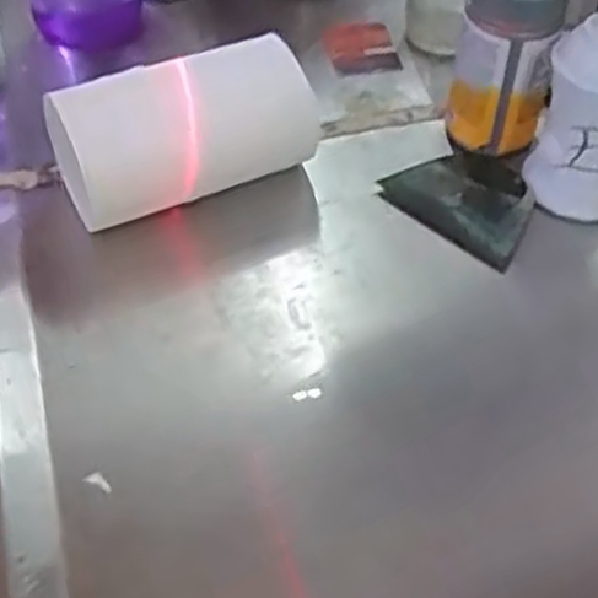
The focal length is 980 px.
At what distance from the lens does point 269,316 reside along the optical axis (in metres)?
0.476

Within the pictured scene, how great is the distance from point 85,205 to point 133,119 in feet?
0.167

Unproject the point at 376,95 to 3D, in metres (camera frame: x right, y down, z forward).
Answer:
(0.047, -0.125, 0.590)

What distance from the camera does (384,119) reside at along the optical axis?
578 mm

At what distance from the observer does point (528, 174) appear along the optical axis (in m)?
0.520

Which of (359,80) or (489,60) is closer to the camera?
(489,60)

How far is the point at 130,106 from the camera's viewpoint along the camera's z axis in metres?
0.499

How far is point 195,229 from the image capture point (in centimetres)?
52.1

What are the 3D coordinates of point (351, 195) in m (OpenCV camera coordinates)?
(0.029, -0.057, 0.533)

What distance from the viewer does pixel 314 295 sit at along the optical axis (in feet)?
1.594

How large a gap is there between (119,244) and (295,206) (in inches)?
3.72

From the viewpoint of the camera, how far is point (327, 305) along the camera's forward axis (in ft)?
1.560

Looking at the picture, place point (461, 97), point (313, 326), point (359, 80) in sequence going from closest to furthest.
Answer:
point (313, 326) → point (461, 97) → point (359, 80)

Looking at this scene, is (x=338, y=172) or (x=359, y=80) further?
(x=359, y=80)

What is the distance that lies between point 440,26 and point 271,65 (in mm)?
151

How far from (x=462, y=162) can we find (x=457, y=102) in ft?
0.113

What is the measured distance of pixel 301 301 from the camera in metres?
0.481

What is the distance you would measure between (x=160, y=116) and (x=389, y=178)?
12.9 centimetres

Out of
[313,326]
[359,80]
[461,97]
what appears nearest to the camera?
[313,326]

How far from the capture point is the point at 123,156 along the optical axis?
50.4 centimetres

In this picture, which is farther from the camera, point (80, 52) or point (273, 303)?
point (80, 52)

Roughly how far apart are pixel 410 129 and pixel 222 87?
11.8 centimetres

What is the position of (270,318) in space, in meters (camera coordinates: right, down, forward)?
(-0.013, 0.009, 0.475)
